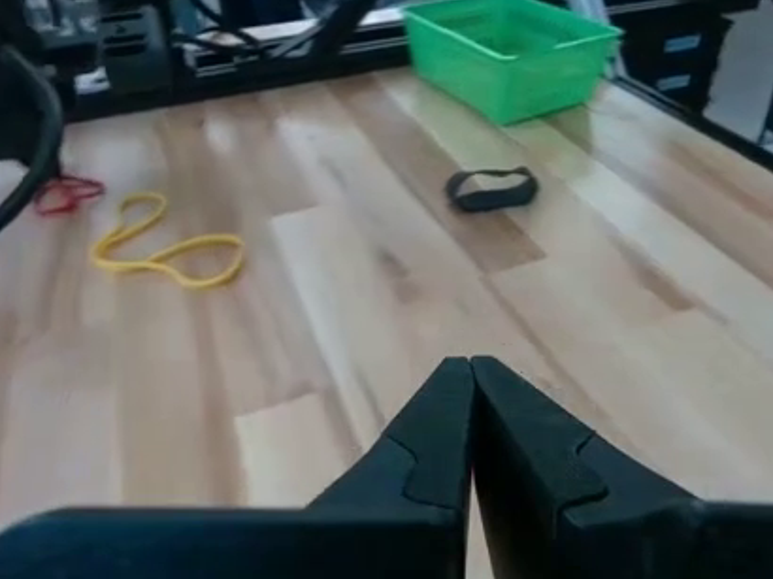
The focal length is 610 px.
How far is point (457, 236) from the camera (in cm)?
34.7
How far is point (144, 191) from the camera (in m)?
0.393
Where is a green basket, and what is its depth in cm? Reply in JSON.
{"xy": [472, 49], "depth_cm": 43.9}
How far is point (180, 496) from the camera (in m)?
0.221
